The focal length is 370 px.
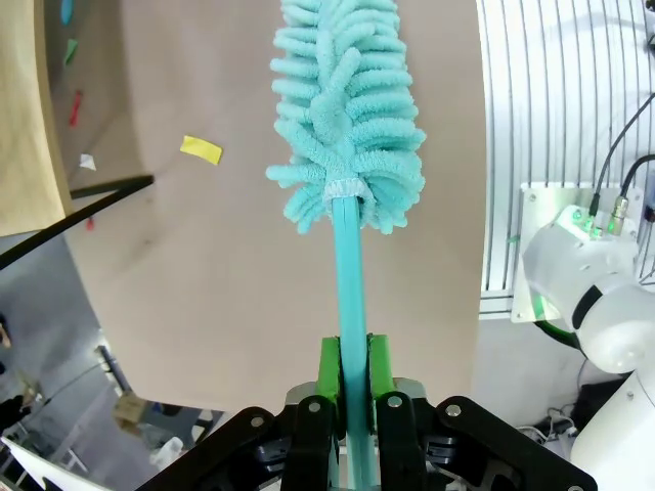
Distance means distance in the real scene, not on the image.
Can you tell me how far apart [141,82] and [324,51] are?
1.192ft

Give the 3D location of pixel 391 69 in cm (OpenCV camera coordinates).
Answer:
(2.3, -7.0, 12.9)

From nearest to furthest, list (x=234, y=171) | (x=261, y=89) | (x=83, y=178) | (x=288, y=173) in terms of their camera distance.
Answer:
(x=288, y=173)
(x=261, y=89)
(x=234, y=171)
(x=83, y=178)

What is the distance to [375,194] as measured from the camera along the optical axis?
13.3cm

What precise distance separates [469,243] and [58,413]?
141.41 inches

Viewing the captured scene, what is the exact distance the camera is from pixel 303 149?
12.7cm

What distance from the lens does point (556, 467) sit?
0.227 ft

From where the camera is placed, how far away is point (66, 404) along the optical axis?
2.337 m

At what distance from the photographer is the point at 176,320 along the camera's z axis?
0.515 metres

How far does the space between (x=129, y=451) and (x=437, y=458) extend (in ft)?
10.851

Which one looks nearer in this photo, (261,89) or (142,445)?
(261,89)

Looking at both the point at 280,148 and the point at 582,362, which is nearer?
the point at 280,148

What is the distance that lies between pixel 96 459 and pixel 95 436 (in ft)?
1.765

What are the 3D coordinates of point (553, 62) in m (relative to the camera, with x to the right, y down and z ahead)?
(0.325, -0.277, 0.426)

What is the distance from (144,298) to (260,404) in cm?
24.9

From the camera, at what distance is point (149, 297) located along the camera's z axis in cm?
50.4

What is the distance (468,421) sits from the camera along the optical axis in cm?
9.2

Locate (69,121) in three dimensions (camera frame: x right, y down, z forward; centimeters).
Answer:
(-36.8, -18.4, 40.8)

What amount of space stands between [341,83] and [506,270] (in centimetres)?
54.0

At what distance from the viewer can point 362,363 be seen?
127mm

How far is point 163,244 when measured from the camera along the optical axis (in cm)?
46.4

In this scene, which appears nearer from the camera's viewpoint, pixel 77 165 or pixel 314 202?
pixel 314 202

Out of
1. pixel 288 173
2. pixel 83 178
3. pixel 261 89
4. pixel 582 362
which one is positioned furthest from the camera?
pixel 582 362
